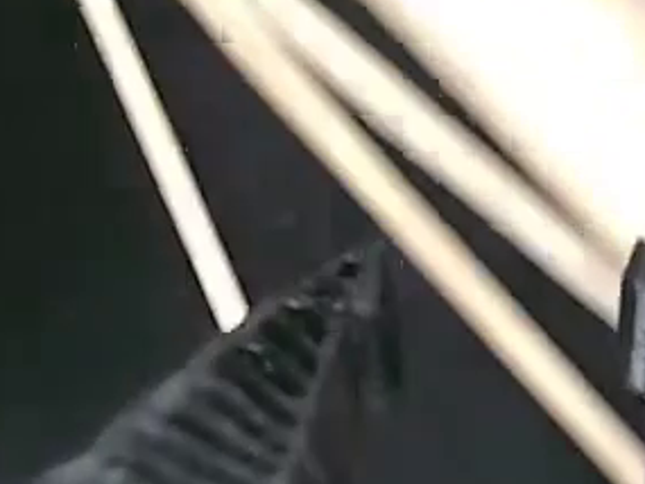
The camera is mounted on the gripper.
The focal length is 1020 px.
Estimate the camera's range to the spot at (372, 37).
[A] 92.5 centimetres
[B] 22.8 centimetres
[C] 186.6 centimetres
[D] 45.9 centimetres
[B]
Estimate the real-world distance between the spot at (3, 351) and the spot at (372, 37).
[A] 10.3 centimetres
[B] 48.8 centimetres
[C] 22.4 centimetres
[A]
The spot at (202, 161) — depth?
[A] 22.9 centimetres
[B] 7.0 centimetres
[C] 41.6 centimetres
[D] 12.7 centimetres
[A]
